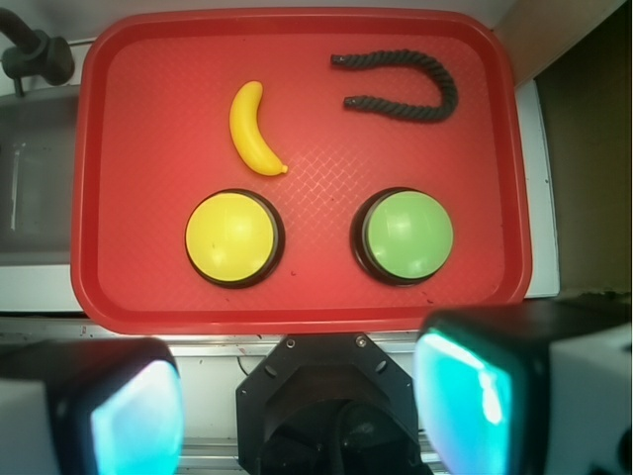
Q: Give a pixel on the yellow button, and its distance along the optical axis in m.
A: <234, 238>, 0.259 m
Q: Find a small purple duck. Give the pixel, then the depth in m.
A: The camera can't see the small purple duck from here.
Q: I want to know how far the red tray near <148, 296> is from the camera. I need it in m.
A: 0.283 m.
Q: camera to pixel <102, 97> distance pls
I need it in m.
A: 0.295 m.
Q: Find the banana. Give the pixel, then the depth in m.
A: <254, 131>, 0.275 m
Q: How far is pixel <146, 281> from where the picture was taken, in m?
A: 0.284 m.
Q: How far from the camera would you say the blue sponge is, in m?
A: I can't answer that: there isn't a blue sponge in the photo.
